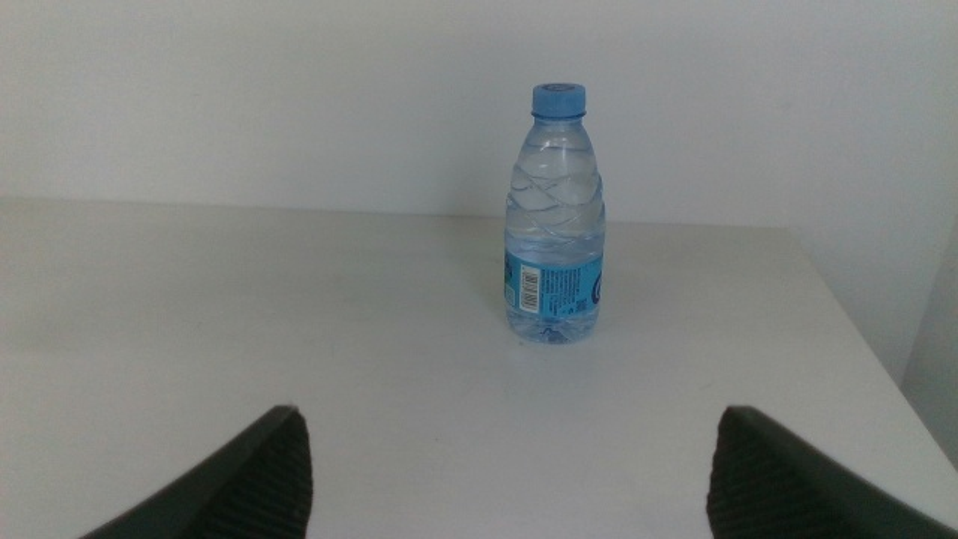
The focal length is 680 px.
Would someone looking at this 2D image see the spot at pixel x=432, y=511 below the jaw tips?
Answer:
yes
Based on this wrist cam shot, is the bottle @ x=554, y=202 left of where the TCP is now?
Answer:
no
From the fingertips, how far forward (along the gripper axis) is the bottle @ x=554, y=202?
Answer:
29.6 centimetres
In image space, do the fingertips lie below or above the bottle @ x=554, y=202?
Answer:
below
